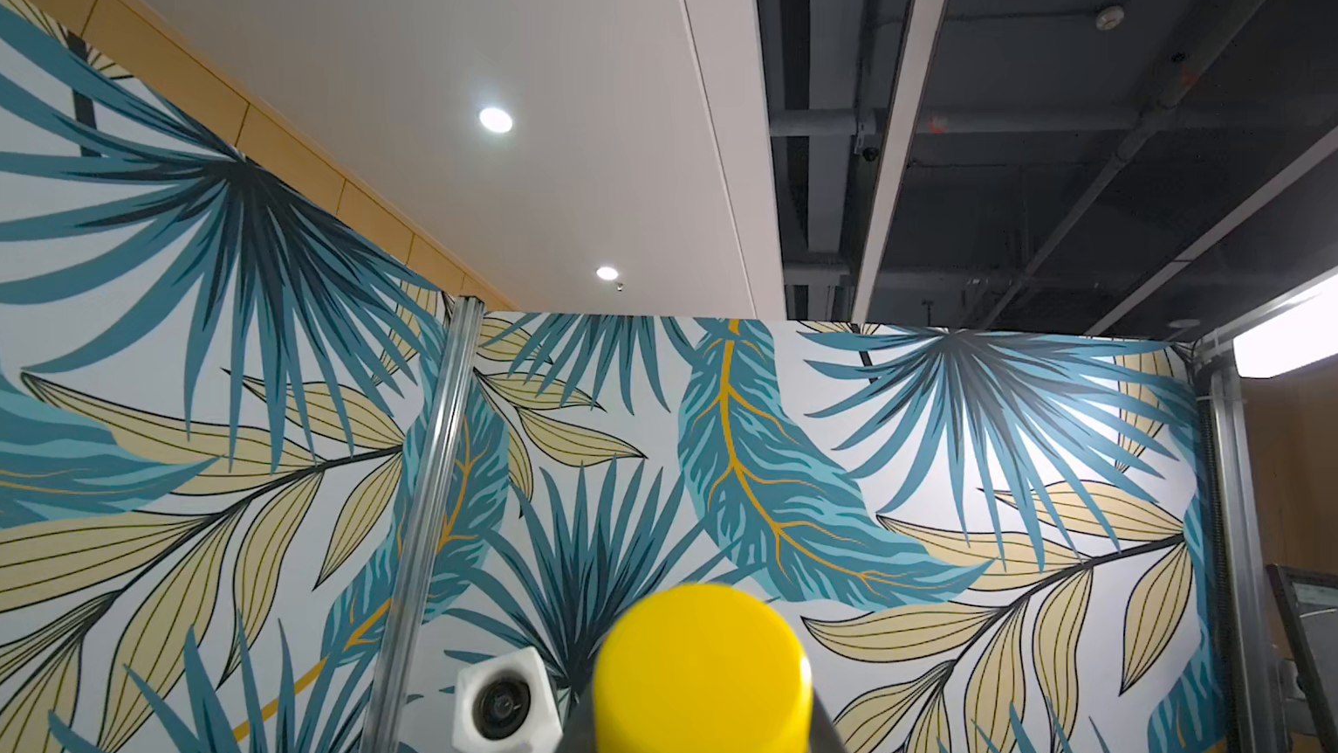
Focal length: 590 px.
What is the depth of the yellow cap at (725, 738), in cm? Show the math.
Real size ~ 2.4 cm
Edge pixels: (597, 738), (807, 738)
Size in pixels = 807 - 597 = 210 px
Distance = focal length * real size / size in pixels = 590 * 2.4 / 210 = 6.7 cm
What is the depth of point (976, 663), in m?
0.697
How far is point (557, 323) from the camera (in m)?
0.911
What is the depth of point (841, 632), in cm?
72.8
